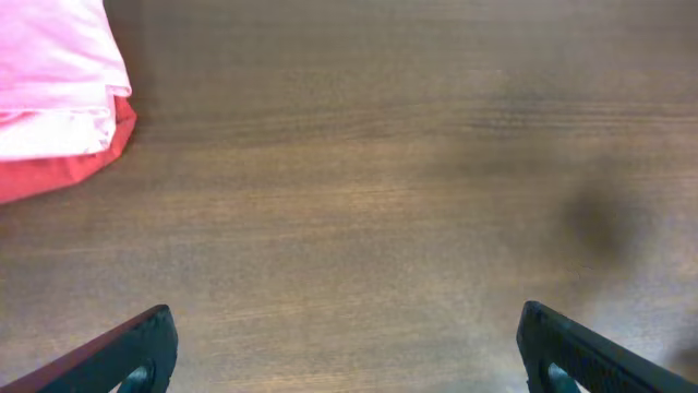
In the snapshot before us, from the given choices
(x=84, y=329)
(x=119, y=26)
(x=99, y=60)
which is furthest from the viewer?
(x=119, y=26)

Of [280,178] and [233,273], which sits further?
[280,178]

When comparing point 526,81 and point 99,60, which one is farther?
point 526,81

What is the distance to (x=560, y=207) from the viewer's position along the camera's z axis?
0.38 meters

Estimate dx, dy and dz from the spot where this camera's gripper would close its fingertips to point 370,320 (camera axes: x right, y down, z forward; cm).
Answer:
(1.9, 7.7, 22.3)

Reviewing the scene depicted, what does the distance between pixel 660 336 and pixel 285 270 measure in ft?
1.21

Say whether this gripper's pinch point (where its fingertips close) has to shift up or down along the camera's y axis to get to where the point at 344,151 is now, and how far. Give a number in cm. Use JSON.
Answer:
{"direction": "up", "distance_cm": 8.2}

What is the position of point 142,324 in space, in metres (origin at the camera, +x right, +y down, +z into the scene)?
(-0.048, 0.029, 0.081)

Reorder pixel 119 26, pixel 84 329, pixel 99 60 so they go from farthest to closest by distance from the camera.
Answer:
pixel 119 26 → pixel 99 60 → pixel 84 329

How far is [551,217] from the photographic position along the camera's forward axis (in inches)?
14.66

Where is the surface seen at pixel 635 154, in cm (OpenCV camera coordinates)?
(33.4, -5.0, 41.1)

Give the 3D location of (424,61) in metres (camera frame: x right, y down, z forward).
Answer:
(0.090, -0.164, 0.427)

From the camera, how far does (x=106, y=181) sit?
0.34 meters

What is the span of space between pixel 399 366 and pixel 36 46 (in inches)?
16.89

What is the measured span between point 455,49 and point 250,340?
399 millimetres

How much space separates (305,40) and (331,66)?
0.05m

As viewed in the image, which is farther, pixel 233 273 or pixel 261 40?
pixel 261 40

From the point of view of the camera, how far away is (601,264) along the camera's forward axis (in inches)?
14.19

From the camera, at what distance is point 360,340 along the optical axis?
0.31 m

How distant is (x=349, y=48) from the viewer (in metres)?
0.42

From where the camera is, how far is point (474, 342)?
322mm

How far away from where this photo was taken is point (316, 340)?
30.8 centimetres

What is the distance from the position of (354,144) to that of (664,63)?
44.0 centimetres

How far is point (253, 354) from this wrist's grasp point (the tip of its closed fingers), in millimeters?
241

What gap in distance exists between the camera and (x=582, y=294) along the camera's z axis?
13.70 inches

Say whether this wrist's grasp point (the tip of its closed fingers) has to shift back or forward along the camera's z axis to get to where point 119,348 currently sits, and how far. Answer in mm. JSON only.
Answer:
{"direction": "back", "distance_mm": 23}

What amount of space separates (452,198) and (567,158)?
0.496 ft
